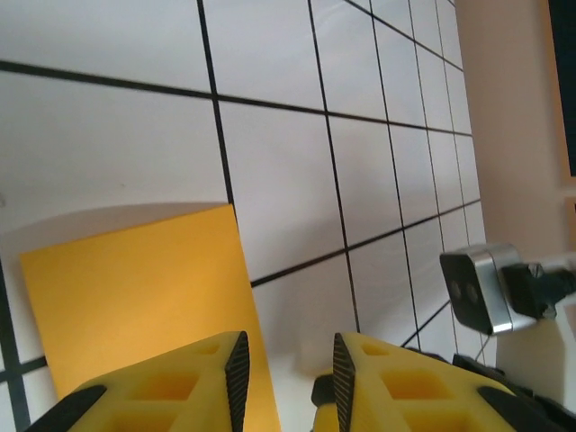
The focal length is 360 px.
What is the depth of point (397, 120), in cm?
34.6
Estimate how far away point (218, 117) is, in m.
0.18
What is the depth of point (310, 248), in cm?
23.0
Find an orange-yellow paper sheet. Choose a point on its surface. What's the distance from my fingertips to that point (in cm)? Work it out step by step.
Where the fingertips would meet: at (291, 347), depth ~ 9.4 cm
Orange-yellow paper sheet: at (122, 297), depth ~ 14.0 cm
Ahead = object depth - fingertip depth = 14.0 - 9.4 = 4.6 cm
Right of the fingertips ~ -6.6 cm
Down from the fingertips ~ -0.3 cm
Total distance = sqrt(ahead**2 + right**2 + down**2) = sqrt(4.6**2 + (-6.6)**2 + (-0.3)**2) = 8.1 cm
